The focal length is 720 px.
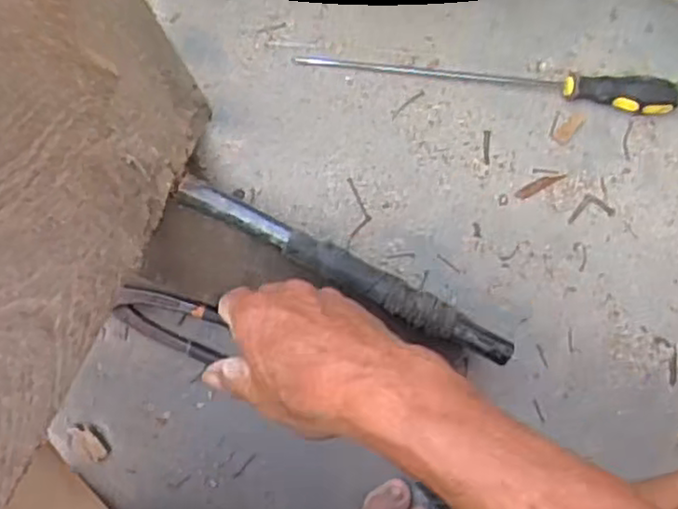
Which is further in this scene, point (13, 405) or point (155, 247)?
point (155, 247)

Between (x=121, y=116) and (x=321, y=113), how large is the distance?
23.7cm

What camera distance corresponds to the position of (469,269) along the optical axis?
65.6 cm

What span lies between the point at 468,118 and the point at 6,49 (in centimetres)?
41.5

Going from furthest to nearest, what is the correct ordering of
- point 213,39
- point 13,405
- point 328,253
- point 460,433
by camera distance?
point 213,39, point 328,253, point 460,433, point 13,405

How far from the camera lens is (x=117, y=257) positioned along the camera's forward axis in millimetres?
343

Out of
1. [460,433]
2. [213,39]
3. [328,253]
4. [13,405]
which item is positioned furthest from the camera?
[213,39]

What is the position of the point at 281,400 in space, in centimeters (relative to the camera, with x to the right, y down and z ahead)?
(-3.0, 7.5, 37.4)

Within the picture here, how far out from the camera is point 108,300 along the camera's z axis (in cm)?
31.3

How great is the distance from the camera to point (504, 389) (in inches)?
25.65

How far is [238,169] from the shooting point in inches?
24.75

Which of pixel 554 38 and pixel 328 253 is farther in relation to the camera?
pixel 554 38

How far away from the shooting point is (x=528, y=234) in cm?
66.2

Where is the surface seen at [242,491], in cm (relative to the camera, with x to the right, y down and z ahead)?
(-8.4, 20.6, 63.1)

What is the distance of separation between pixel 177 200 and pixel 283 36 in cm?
17.6

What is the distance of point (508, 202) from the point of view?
659 millimetres

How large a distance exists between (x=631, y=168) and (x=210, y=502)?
1.607 feet

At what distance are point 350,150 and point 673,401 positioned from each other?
15.28 inches

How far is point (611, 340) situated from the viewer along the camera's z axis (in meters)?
0.671

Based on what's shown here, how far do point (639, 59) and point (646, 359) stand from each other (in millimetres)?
284

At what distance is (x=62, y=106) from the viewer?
37.0 centimetres

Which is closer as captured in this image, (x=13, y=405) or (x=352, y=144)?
(x=13, y=405)

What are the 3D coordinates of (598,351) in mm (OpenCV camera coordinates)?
(243, 91, 667)
